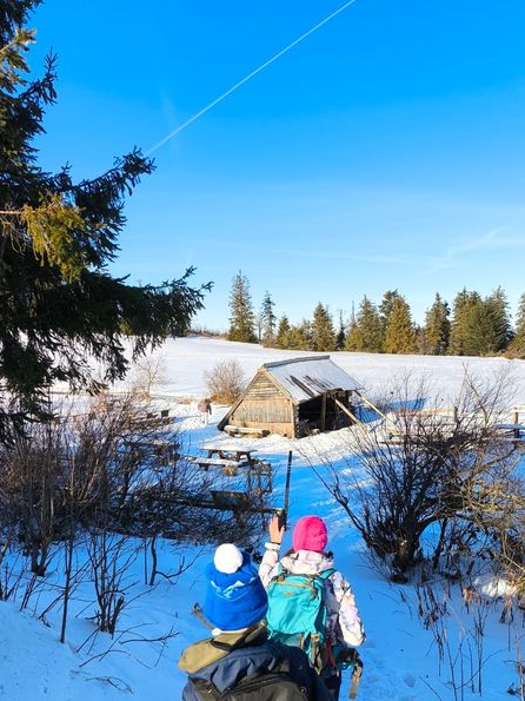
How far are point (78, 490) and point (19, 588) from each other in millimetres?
2282

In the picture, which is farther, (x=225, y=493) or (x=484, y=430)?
(x=225, y=493)

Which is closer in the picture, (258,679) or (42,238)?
(258,679)

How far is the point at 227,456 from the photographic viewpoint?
2014 cm

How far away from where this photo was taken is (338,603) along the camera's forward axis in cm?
389

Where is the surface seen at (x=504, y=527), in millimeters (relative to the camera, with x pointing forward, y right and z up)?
(8043, 3528, -2597)

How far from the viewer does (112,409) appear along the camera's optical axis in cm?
988

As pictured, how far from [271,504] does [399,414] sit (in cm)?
475

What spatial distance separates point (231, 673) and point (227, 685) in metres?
0.04

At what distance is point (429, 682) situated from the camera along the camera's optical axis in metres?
5.46

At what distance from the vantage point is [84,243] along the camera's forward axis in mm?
4395

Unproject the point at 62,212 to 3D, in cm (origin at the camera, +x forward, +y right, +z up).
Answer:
(338, -124, 85)

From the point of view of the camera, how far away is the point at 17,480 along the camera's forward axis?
7.82m

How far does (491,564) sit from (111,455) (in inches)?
259

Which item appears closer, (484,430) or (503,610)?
(503,610)

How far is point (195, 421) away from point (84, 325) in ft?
93.8

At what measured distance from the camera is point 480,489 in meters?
8.41

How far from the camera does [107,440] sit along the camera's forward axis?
8.68m

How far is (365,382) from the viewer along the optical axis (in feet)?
151

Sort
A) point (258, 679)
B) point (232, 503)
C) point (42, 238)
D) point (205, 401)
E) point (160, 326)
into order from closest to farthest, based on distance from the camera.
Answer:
point (258, 679)
point (42, 238)
point (160, 326)
point (232, 503)
point (205, 401)

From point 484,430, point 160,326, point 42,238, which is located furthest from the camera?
point 484,430

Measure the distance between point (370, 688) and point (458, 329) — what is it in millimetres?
73222

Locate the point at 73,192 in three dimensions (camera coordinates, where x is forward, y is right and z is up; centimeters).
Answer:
(529, -183, 151)
